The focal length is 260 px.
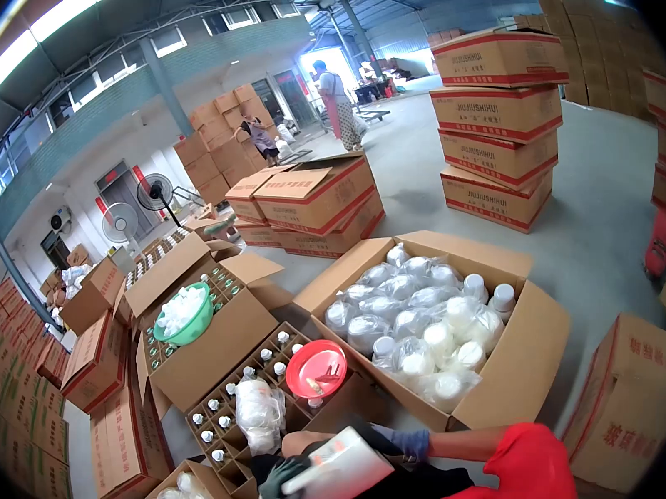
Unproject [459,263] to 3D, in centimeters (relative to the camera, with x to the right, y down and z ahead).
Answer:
(51.3, 5.6, 94.8)

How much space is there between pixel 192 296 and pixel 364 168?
1266 millimetres

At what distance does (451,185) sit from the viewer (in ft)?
5.176

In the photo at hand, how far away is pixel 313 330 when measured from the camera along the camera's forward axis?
1.334m

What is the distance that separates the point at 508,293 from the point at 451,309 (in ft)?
0.760

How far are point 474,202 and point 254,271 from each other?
141.8cm

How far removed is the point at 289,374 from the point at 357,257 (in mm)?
638

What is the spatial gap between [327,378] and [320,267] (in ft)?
3.138

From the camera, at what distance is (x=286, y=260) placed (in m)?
1.883

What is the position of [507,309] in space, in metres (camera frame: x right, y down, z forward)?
(0.612, 0.209, 0.725)

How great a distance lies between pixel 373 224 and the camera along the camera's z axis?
71.58 inches

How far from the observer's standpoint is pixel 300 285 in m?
1.555

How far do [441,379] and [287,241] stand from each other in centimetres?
161.6

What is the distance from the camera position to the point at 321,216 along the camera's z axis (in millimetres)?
1444

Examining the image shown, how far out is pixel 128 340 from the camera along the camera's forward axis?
1.425 m

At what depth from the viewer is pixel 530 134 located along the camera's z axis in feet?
2.825

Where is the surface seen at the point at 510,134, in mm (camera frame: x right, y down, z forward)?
(884, -565, 944)

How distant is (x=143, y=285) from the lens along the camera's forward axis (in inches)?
52.87
